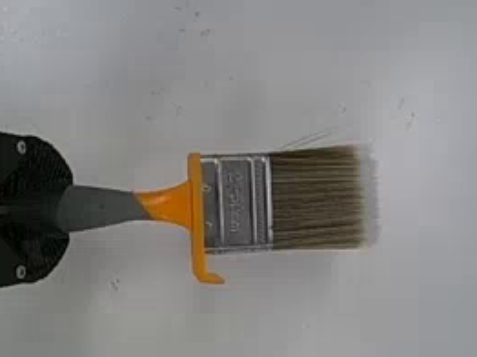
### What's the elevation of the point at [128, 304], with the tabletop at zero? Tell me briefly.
Its height is 0 millimeters.

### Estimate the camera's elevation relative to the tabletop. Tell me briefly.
It's 253 millimeters up.

